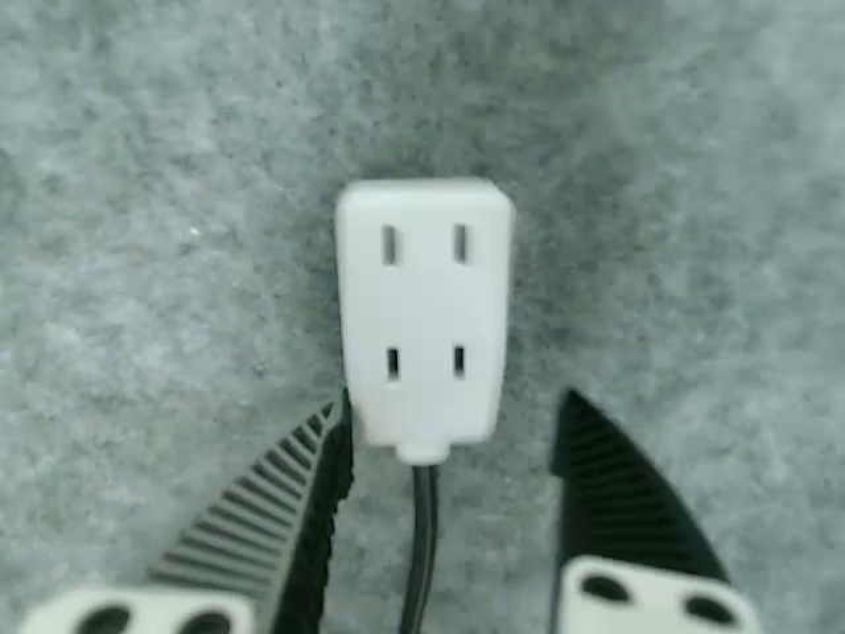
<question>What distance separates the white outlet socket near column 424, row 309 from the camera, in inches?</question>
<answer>I'd estimate 4 in.</answer>
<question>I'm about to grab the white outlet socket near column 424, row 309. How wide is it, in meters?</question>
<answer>About 0.03 m, judging by the image.</answer>
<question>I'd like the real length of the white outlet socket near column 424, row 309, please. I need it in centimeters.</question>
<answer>Looks like 6 cm.</answer>
